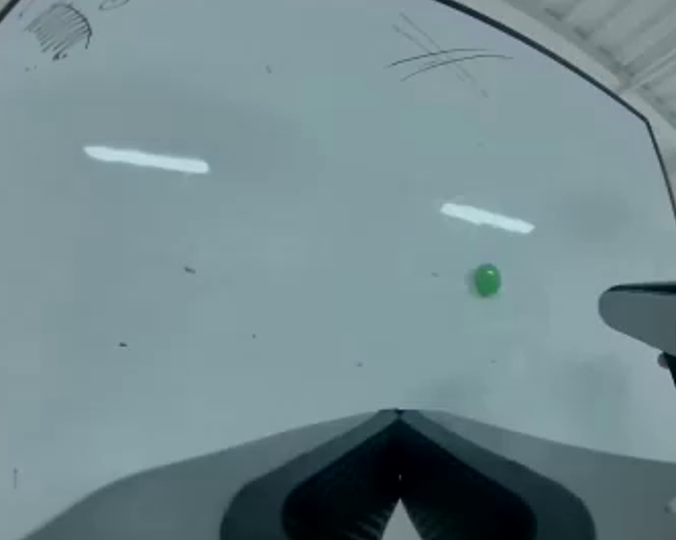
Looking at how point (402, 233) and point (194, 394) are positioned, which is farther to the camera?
point (402, 233)

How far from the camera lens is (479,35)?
0.378 m

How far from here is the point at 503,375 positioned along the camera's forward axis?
0.251m

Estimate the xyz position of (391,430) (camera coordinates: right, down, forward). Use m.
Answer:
(0.017, 0.055, 0.096)

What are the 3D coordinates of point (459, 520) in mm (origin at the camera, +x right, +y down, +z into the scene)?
(31, 72, 69)

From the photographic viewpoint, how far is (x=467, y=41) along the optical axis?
1.196 feet

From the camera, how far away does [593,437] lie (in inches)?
9.96

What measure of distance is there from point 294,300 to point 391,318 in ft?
0.259

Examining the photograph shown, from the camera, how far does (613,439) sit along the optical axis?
25.7 cm

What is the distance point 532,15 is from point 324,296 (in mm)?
2174

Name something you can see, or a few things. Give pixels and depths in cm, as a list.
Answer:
- green magnet (483, 280): 26.3 cm

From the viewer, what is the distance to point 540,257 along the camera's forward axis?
0.293 m

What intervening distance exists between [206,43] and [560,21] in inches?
93.49

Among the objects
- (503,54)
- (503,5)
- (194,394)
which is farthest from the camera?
(503,5)

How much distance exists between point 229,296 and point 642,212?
64.0cm

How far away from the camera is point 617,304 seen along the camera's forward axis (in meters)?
0.143

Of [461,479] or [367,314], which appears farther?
[367,314]

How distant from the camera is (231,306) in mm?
224
